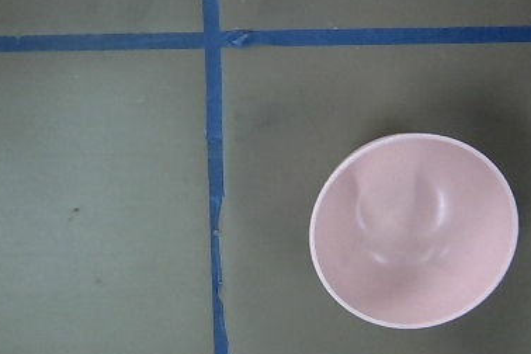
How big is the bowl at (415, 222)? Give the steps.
True span ≈ 11.9 cm
Edges: (309, 231), (517, 231)
Apparent span = 517 - 309 = 208 px
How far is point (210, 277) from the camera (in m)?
0.439
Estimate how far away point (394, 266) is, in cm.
42.4
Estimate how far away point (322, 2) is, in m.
0.390
